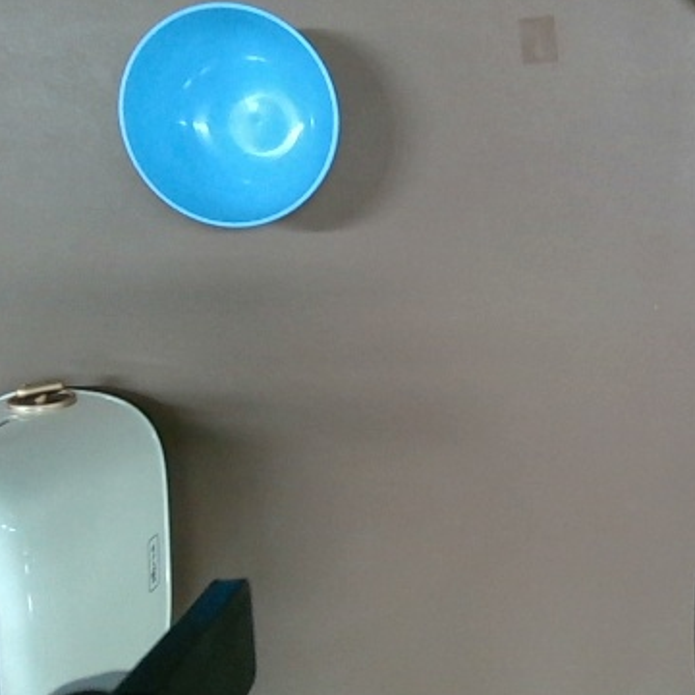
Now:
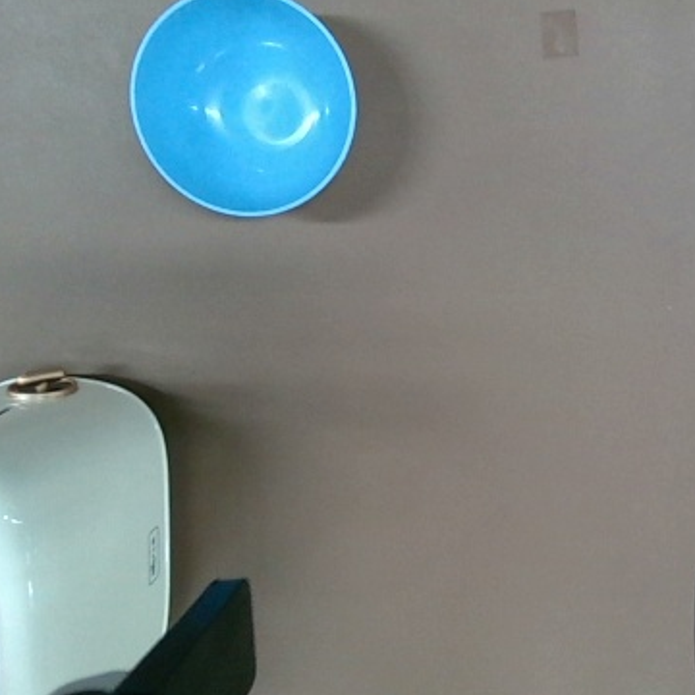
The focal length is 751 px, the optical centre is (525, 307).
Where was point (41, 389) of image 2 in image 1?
[40, 401]
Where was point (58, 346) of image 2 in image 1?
[57, 359]
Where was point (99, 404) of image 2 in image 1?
[97, 415]
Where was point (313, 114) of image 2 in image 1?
[299, 126]
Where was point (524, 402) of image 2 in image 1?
[514, 404]
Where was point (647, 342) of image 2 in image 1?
[635, 342]
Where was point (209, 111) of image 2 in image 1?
[197, 125]
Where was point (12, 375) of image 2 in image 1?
[12, 388]
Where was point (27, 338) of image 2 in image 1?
[28, 352]
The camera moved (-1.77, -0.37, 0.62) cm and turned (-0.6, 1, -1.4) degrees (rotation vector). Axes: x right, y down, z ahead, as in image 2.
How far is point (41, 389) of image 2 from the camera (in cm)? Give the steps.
Same point in image 1: (40, 401)
Lens distortion: small
Without the rotation = (40, 401) rotated by (0.6, -1, 1.4) degrees = (20, 382)
Shift in x = 20 − 41 = -21 px
Pixels from centre = 20 − 525 = -505 px
Depth = (focal length × move right − pixels from centre × move ahead) / shift = (751 × (-1.77) − (-505) × 0.62) / (-21) = (-1329.27 − (-313.1)) / (-21) = -1016.17 / (-21) = 48.4 cm
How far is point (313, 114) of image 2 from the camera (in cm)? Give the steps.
Same point in image 1: (299, 126)
Lens distortion: small
Without the rotation = (299, 126) rotated by (0.6, -1, 1.4) degrees = (289, 111)
Shift in x = 289 − 313 = -24 px
Pixels from centre = 289 − 525 = -236 px
Depth = (focal length × move right − pixels from centre × move ahead) / shift = (751 × (-1.77) − (-236) × 0.62) / (-24) = (-1329.27 − (-146.32)) / (-24) = -1182.95 / (-24) = 49.3 cm
